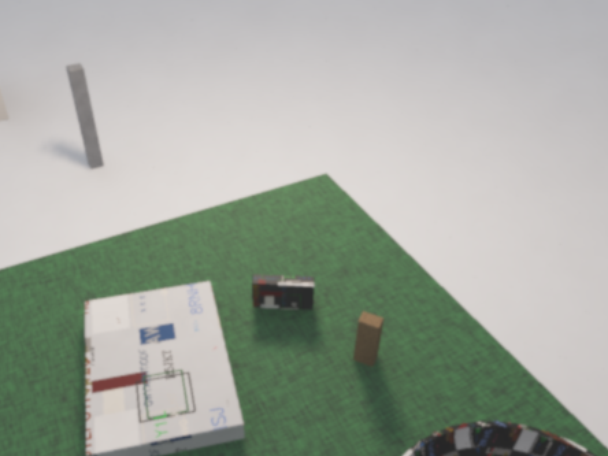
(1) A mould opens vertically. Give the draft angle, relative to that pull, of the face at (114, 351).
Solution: 90 deg
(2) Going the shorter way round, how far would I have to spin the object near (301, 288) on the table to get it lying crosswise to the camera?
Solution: 1 deg
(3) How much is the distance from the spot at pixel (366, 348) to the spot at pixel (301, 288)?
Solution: 0.10 m
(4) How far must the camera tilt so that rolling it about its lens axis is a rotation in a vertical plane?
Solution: 39 deg
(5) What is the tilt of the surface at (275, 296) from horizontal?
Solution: 90 deg
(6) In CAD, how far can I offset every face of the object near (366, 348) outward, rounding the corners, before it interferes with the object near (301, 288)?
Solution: 0.07 m
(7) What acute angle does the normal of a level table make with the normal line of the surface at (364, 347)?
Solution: 90 deg
